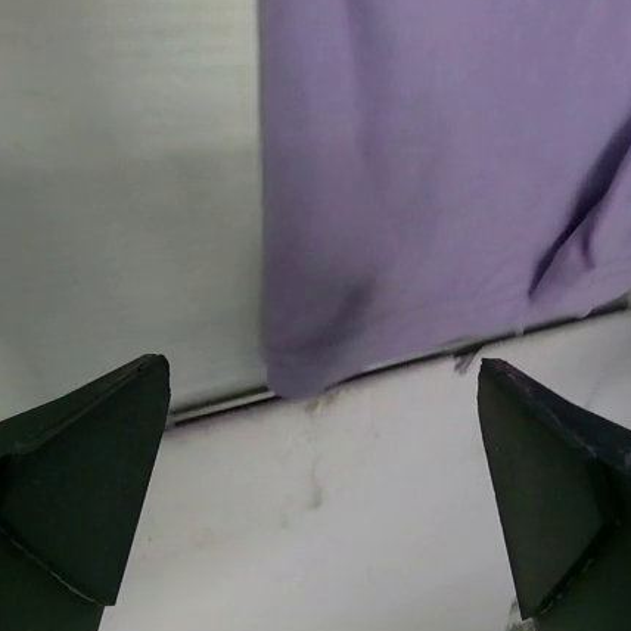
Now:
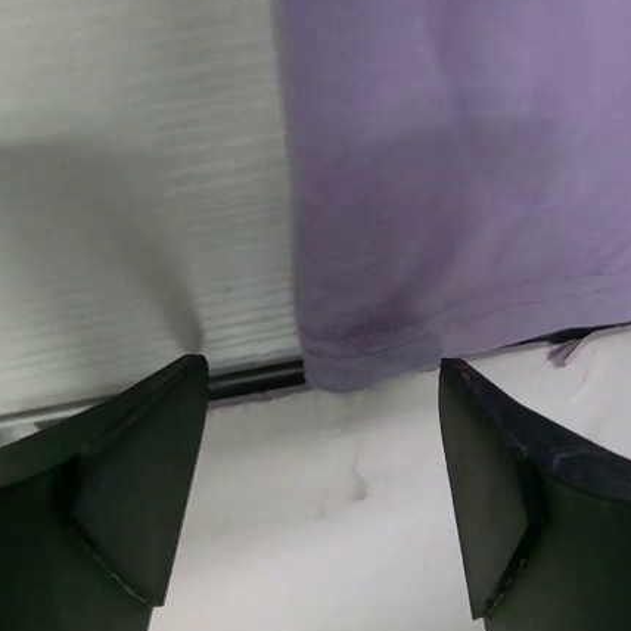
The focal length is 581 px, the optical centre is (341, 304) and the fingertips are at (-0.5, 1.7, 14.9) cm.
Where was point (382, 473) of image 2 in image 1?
[334, 482]
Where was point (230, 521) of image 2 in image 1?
[189, 538]
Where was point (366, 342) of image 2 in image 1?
[318, 354]
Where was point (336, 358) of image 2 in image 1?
[297, 367]
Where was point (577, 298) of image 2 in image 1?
[462, 315]
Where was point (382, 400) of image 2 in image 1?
[333, 410]
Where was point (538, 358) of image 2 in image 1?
[449, 369]
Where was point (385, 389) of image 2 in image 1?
[334, 398]
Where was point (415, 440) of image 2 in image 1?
[359, 445]
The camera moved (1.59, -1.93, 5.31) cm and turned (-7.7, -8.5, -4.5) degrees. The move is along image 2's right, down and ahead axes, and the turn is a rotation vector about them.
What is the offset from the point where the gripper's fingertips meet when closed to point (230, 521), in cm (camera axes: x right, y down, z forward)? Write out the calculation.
Match in image 1: (189, 538)
Lens distortion: small
Corrected for the turn = (189, 538) rotated by (7.7, 8.5, 4.5) degrees = (269, 438)
Disparity in y = 438 - 521 = -83 px
Pixels from centre = 438 - 304 = 134 px
Depth = (focal length * move down - pixels from centre * move ahead) / disparity = (581 * (-1.93) - 134 * 5.31) / (-83) = (-1121.33 - 711.54) / (-83) = -1832.87 / (-83) = 22.1 cm
Right of the camera = (x - centre x) * depth / focal length = (230 - 341) * 22.1 / 581 = -4.2 cm
Down from the camera = (y - centre y) * depth / focal length = (521 - 304) * 22.1 / 581 = 8.3 cm
Offset = (right, down, depth) - fingertips = (-4.2, 8.3, 22.1) - (-0.5, 1.7, 14.9) = (-3.7, 6.6, 7.2) cm
Is that point where the fingertips would close? no
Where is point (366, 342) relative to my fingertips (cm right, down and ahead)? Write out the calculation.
Match in image 1: (318, 354)
Lens distortion: small
Corrected for the turn = (318, 354) rotated by (7.7, 8.5, 4.5) degrees = (404, 277)
Disparity in y = 277 - 342 = -65 px
Pixels from centre = 277 - 304 = -27 px
Depth = (focal length * move down - pixels from centre * move ahead) / disparity = (581 * (-1.93) - (-27) * 5.31) / (-65) = (-1121.33 - (-143.37)) / (-65) = -977.96 / (-65) = 15.0 cm
Right of the camera = (x - centre x) * depth / focal length = (366 - 341) * 15.0 / 581 = 0.6 cm
Down from the camera = (y - centre y) * depth / focal length = (342 - 304) * 15.0 / 581 = 1.0 cm
Offset = (right, down, depth) - fingertips = (0.6, 1.0, 15.0) - (-0.5, 1.7, 14.9) = (1.1, -0.7, 0.1) cm
Is that point where the fingertips would close? maybe
